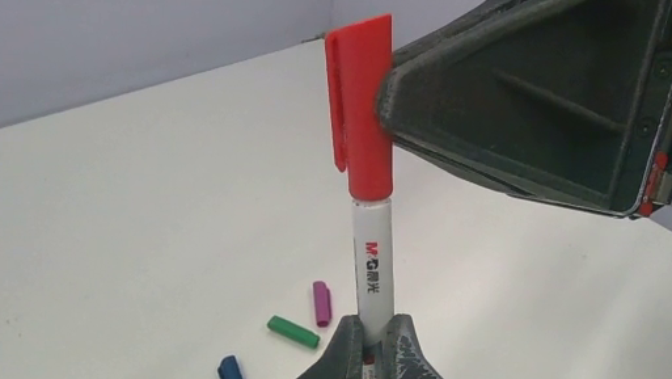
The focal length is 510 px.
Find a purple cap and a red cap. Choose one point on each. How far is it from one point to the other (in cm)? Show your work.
Purple cap: at (320, 289), depth ≈ 43.3 cm
Red cap: at (358, 49), depth ≈ 10.6 cm
Difference across the image ≈ 10.3 cm
Depth difference = 43.3 - 10.6 = 32.7 cm
Distance = √(difference across the image² + depth difference²) = √(10.3² + 32.7²) = 34.3 cm
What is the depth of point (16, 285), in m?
0.389
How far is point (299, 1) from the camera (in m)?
0.800
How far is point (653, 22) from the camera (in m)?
0.146
